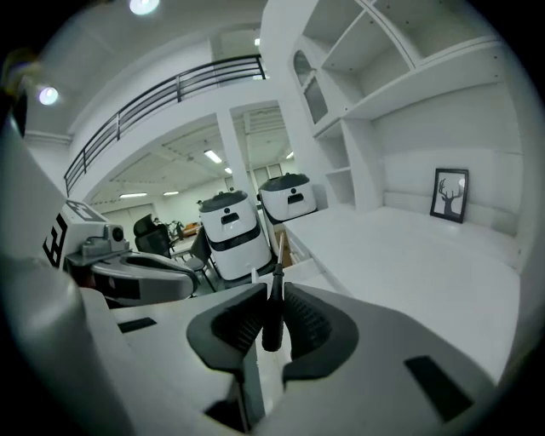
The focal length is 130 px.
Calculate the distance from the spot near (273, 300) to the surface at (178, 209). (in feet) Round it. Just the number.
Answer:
17
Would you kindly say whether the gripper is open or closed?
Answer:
Closed around a dark, slender object
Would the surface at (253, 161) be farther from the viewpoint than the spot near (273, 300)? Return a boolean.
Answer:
true
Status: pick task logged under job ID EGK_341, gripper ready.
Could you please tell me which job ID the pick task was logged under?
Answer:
EGK_341
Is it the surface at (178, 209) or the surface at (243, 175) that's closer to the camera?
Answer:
surface at (243, 175)
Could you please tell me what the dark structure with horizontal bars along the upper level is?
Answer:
A railing
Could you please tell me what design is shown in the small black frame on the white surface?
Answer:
A dark antlered deer silhouette
